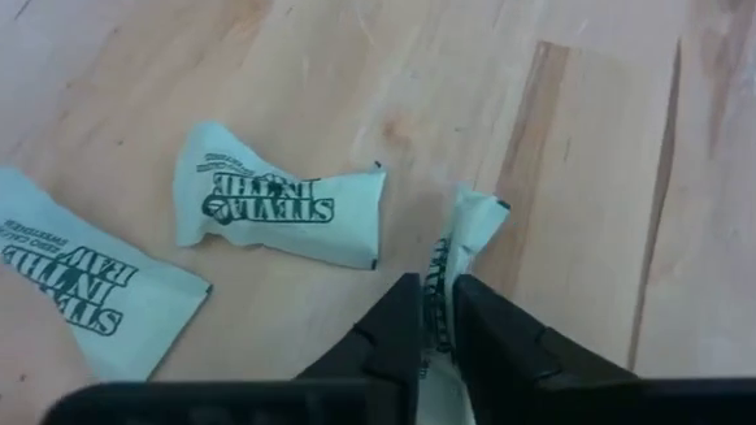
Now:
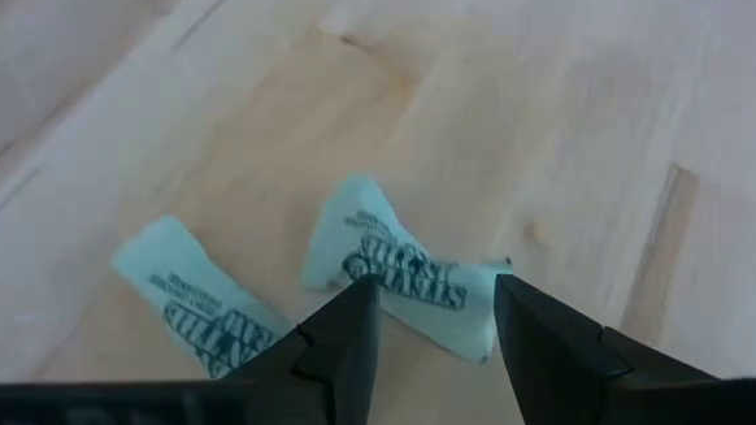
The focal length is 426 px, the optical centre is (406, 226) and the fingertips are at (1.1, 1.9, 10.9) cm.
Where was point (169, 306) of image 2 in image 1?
[7, 249]
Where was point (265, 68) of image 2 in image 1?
[112, 19]
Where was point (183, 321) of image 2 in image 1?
[23, 261]
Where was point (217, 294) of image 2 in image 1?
[64, 234]
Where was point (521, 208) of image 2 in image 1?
[380, 111]
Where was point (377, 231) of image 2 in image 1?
[228, 167]
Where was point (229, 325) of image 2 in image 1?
[75, 260]
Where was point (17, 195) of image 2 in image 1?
out of view
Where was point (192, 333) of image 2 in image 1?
[34, 270]
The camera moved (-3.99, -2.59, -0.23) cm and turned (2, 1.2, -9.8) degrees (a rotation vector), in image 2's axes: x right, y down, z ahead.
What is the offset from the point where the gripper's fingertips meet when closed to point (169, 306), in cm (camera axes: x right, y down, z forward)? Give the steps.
In image 1: (7, 249)
Lens distortion: small
Without the rotation = (7, 249) rotated by (-2, -1.2, 9.8) degrees = (-9, 194)
Disparity in x = -9 - 169 = -178 px
Pixels from centre = -9 - 406 = -415 px
Depth = (focal length * move right - pixels from centre * move ahead) / disparity = (426 * (-3.99) - (-415) * (-0.23)) / (-178) = (-1699.74 - 95.45) / (-178) = -1795.19 / (-178) = 10.1 cm
Right of the camera = (x - centre x) * depth / focal length = (169 - 406) * 10.1 / 426 = -5.6 cm
Down from the camera = (y - centre y) * depth / focal length = (306 - 226) * 10.1 / 426 = 1.9 cm
Offset = (right, down, depth) - fingertips = (-5.6, 1.9, 10.1) - (1.1, 1.9, 10.9) = (-6.7, 0.0, -0.8) cm
If I closed now, would that point be between the fingertips? no
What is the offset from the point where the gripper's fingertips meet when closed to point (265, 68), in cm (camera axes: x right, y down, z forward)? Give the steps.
In image 1: (112, 19)
Lens distortion: small
Without the rotation = (112, 19) rotated by (-2, -1.2, 9.8) degrees = (143, -13)
Disparity in x = 143 - 265 = -122 px
Pixels from centre = 143 - 406 = -263 px
Depth = (focal length * move right - pixels from centre * move ahead) / disparity = (426 * (-3.99) - (-263) * (-0.23)) / (-122) = (-1699.74 - 60.49) / (-122) = -1760.23 / (-122) = 14.4 cm
Right of the camera = (x - centre x) * depth / focal length = (265 - 406) * 14.4 / 426 = -4.8 cm
Down from the camera = (y - centre y) * depth / focal length = (68 - 226) * 14.4 / 426 = -5.3 cm
Offset = (right, down, depth) - fingertips = (-4.8, -5.3, 14.4) - (1.1, 1.9, 10.9) = (-5.9, -7.2, 3.5) cm
If I closed now, would that point be between the fingertips? no
